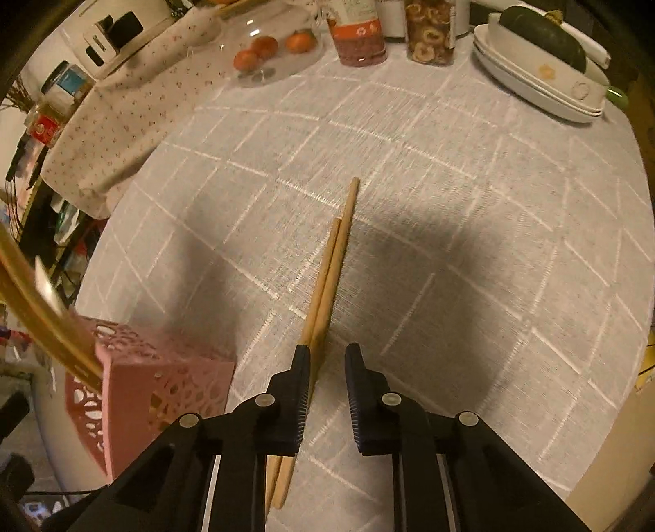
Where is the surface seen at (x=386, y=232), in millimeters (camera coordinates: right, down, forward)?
(36, -35, 155)

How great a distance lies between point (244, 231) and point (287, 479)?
18.3 centimetres

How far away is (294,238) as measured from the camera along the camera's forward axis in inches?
6.67

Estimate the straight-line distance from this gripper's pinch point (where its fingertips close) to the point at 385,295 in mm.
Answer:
48

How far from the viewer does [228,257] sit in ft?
0.592

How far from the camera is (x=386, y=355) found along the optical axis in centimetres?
13.9

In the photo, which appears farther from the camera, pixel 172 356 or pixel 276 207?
pixel 276 207

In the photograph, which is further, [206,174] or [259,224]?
[206,174]

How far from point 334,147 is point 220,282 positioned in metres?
0.138

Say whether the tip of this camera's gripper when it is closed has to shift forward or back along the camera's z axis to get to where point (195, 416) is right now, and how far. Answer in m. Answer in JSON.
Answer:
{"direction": "back", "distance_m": 0.062}

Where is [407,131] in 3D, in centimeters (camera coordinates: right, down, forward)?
(6.3, -12.5, 16.7)

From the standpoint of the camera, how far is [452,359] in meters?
0.129

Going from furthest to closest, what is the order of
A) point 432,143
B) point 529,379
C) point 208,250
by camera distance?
point 208,250 > point 432,143 > point 529,379

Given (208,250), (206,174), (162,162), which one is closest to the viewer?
(208,250)

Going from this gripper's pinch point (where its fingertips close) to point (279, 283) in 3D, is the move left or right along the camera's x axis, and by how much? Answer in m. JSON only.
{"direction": "left", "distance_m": 0.034}

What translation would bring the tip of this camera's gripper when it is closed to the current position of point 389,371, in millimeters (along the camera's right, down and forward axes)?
(34, 12, 7)

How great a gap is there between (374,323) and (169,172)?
28.3 cm

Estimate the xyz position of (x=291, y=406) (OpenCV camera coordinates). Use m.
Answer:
(-0.013, 0.041, 0.080)

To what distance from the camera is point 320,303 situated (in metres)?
0.152

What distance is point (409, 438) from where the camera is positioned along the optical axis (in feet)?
0.199

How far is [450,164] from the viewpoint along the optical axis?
6.01 inches

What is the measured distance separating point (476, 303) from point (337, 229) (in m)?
0.099

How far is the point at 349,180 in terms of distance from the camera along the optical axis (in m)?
0.169

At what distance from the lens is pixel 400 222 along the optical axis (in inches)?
6.05

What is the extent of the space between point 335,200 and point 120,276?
25.7 centimetres

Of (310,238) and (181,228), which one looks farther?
(181,228)

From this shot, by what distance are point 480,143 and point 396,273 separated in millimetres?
134
